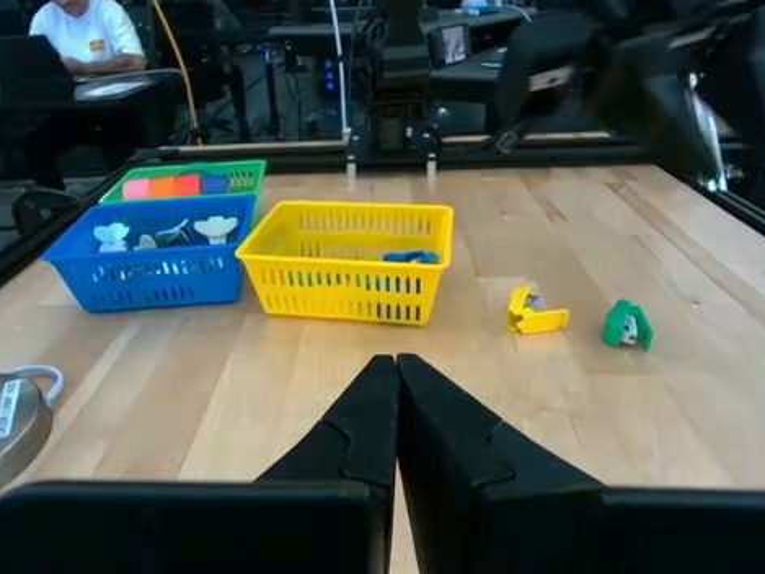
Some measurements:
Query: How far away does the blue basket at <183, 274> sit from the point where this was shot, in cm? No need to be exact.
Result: 41 cm
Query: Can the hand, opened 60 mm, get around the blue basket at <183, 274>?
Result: no
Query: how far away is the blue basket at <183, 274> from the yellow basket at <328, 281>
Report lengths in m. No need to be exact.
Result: 0.12 m
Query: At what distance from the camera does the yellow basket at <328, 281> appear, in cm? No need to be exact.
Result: 37 cm
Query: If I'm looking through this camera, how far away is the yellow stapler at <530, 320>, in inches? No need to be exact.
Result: 14 in
